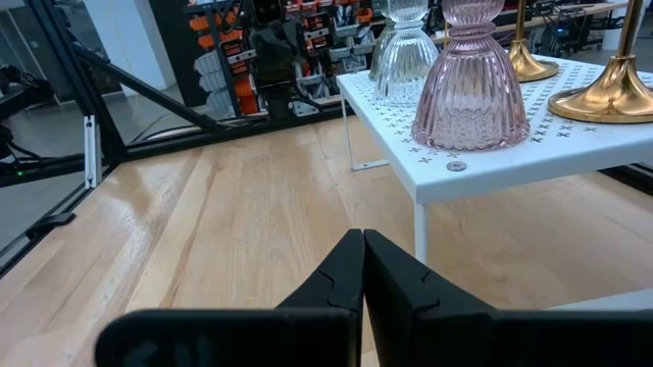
Looking at this photo, is the point at [176, 163] farther from the camera than the point at [46, 280]? Answer yes or no.
=> yes
From this vantage point, how far off is the point at [557, 169]?
=> about 165 mm
The point at [228, 85] to the point at [176, 163], how far?
=> about 2176 mm
Between the point at [228, 85] and the point at [532, 176], which is at greater depth?
=> the point at [228, 85]
If you stretched a string from the point at [394, 198] straight to the point at [107, 295], how long would it be?
=> about 332 mm
Give the depth of the point at [394, 198] relative to the camera.
=> about 408 mm
